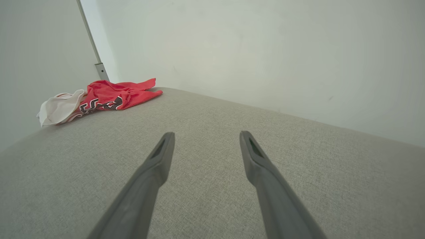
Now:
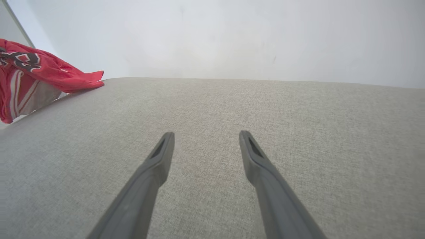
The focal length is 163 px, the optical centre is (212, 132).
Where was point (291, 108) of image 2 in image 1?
[365, 174]
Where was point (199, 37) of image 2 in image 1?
[255, 63]
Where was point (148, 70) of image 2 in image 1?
[195, 83]
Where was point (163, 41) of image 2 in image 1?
[216, 61]
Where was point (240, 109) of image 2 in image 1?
[309, 162]
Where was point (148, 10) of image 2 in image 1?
[209, 30]
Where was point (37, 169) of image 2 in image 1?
[107, 183]
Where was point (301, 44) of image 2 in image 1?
[364, 90]
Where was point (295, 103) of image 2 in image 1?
[367, 167]
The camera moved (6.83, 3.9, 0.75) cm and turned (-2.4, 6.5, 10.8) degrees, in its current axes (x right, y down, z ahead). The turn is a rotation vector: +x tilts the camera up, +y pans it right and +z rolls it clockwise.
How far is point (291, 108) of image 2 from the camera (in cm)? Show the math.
Match in image 1: (365, 174)
Lens distortion: too large to triangulate
Estimated depth ≈ 20.1 cm
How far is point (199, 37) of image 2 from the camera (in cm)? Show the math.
Match in image 1: (255, 63)
Lens distortion: small
Without the rotation = (255, 63) rotated by (2.4, -6.5, -10.8) degrees = (222, 51)
Shift in x = 222 − 199 = 23 px
Pixels from centre = 222 − 212 = 10 px
Depth = (focal length × move right − pixels from centre × move ahead) ÷ shift = (163 × 6.83 − 10 × 0.75) ÷ 23 = (1113.29 − 7.5) ÷ 23 = 1105.79 ÷ 23 = 48.1 cm
